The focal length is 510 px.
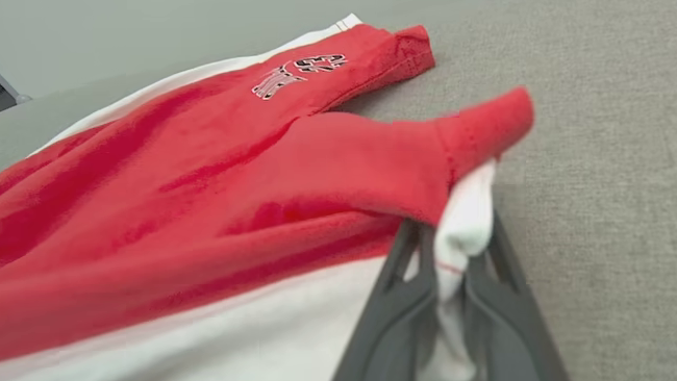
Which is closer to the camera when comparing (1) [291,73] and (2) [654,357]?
(2) [654,357]

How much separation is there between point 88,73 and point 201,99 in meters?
0.810

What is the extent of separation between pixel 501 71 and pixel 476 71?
1.5 cm

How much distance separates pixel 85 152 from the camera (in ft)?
1.057

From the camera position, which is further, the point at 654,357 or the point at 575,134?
the point at 575,134

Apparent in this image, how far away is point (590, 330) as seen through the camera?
0.465 feet

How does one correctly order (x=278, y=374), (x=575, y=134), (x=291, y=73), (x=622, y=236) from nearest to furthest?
(x=278, y=374), (x=622, y=236), (x=575, y=134), (x=291, y=73)

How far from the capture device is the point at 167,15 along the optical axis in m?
0.882

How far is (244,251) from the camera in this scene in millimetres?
131

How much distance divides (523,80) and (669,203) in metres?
0.110

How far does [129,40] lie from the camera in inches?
37.66

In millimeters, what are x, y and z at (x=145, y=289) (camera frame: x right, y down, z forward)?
(-46, 24, 138)

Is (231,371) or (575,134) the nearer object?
(231,371)

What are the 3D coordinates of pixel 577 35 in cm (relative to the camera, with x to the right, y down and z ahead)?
(13.0, -8.7, 26.3)

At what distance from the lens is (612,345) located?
13.5cm

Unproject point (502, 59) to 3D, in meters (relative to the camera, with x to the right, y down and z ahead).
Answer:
(0.089, -0.073, 0.270)

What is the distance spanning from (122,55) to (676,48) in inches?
37.45

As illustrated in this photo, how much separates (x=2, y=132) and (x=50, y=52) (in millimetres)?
575

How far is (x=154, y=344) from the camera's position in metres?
0.129

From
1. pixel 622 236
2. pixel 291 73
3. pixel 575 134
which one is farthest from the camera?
pixel 291 73

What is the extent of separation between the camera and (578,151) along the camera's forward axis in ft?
0.633

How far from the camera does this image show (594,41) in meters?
0.251

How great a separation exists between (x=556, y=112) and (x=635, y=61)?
0.052 m
